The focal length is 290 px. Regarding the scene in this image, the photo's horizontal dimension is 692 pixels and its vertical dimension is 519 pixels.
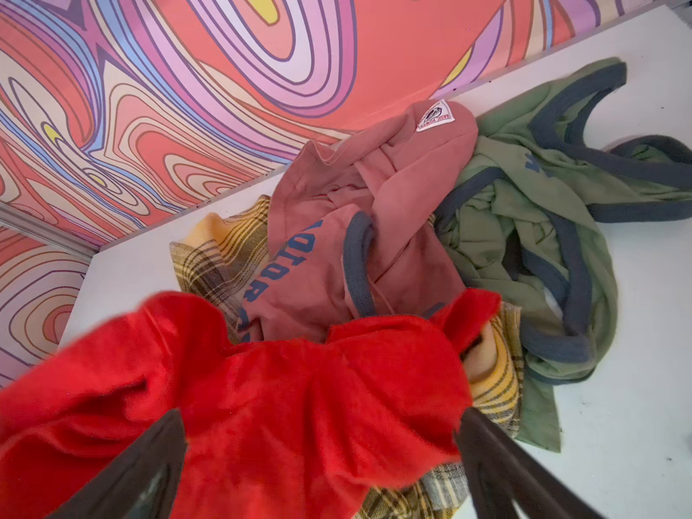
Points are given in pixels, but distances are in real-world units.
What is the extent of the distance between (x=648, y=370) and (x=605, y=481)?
8.1cm

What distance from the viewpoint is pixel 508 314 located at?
256mm

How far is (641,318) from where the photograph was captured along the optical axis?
0.251 m

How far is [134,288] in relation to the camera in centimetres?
56.7

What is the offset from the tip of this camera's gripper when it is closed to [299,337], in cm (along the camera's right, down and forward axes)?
(-2.7, 0.7, 13.3)

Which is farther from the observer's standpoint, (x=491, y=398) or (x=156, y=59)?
(x=156, y=59)

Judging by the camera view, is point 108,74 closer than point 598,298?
No

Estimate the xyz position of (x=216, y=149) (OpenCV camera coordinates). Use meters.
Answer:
(-0.241, -0.189, 0.514)

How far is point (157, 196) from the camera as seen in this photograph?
0.599m

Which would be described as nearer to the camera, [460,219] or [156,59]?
[460,219]

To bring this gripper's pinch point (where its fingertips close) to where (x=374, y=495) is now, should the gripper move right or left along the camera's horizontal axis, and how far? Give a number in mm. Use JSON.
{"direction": "right", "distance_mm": 31}

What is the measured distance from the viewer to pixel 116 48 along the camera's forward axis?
0.371 m

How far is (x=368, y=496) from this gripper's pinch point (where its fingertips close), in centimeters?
16.3

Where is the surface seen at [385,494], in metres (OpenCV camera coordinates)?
(0.027, 0.159, 0.214)

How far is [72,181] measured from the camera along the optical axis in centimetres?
55.4

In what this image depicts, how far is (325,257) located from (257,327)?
0.284ft

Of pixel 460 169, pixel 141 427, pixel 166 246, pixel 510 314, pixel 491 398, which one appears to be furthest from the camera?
pixel 166 246

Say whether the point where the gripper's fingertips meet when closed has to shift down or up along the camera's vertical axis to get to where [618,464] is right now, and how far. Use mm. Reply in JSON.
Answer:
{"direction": "down", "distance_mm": 83}

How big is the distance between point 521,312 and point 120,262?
0.780 metres

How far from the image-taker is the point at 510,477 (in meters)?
0.075

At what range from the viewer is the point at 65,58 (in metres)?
0.373

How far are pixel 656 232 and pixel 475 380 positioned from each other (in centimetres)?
20.1

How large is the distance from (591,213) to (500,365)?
15.9 centimetres

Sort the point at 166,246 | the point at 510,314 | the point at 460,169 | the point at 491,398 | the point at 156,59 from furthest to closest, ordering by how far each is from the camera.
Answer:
the point at 166,246 > the point at 156,59 > the point at 460,169 > the point at 510,314 > the point at 491,398

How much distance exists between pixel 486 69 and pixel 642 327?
0.350 metres

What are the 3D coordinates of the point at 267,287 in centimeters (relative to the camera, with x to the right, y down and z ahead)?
(-6.6, 2.2, 23.3)

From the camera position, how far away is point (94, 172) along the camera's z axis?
0.538m
